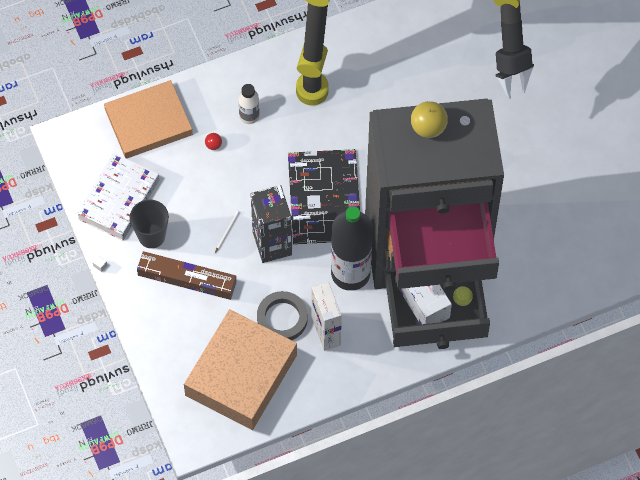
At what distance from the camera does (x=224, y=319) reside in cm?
540.7

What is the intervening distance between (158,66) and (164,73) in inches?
1.05

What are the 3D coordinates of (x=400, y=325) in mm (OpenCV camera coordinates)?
(177, 188, 5459)

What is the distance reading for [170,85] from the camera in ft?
18.680

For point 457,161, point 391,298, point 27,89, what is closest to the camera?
point 457,161

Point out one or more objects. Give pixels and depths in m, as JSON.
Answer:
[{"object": "bottle", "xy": [351, 249], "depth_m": 5.313}, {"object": "book", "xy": [321, 192], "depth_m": 5.605}]

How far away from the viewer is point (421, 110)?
16.553 ft

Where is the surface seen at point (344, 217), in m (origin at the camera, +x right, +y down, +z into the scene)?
(0.052, -0.048, 5.277)

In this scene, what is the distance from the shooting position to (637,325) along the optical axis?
5289 mm

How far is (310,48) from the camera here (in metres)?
5.494

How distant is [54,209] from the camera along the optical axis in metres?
6.384

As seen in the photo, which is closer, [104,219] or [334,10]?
[104,219]

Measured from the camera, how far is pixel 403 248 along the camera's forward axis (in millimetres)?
5206

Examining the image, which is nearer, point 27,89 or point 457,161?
point 457,161

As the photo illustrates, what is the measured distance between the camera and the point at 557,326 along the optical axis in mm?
5479

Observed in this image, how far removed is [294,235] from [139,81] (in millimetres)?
1143

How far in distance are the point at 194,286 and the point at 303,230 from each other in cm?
28.1

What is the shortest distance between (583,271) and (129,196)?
1031mm
